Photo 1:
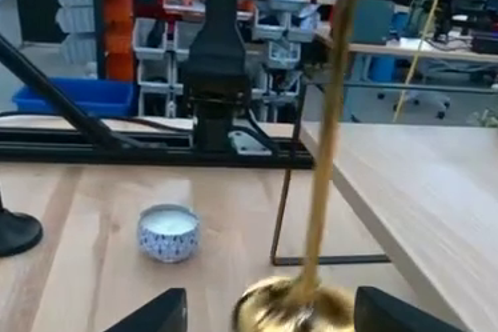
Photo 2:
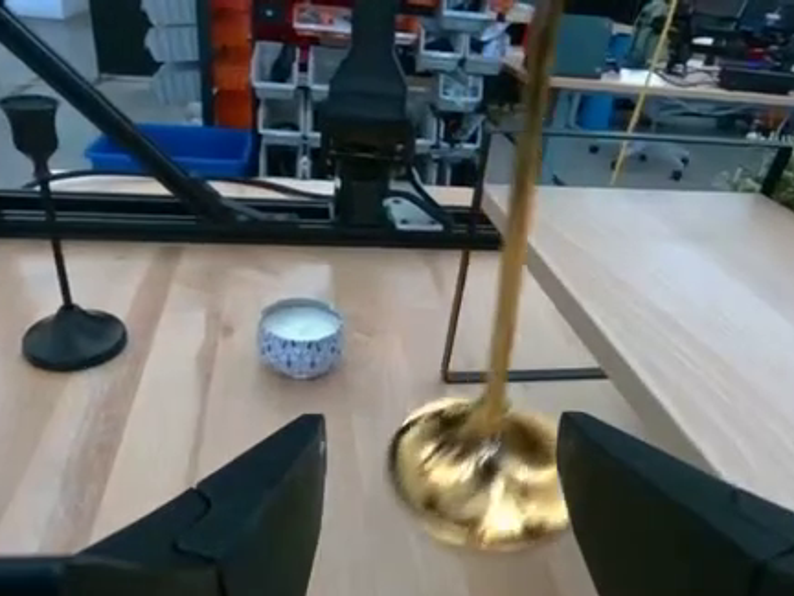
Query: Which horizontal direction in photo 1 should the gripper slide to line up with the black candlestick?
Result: left
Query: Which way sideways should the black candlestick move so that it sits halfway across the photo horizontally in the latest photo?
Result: right
